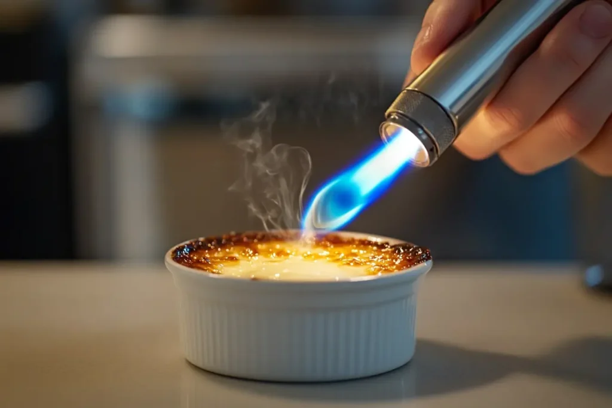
[request] What's the distance from my viewpoint to the ramekin rim located at column 309, row 284? Round it.
[reply] 17 inches.
[request] What is the maximum extent of the caramelized sugar crust located at column 299, row 248? Round it.
[reply] 4 inches.
[request] How long is the blue flame located at column 360, row 184 from one end to the other? Round it.
[reply] 2 inches.
[request] Is the breadth of the blue flame located at column 360, row 184 smaller than 1.1 inches? (yes/no)
[reply] Yes.
[request] Who is nearer to the camera, the caramelized sugar crust located at column 299, row 248 or the white ramekin located at column 297, row 324?
[reply] The white ramekin.
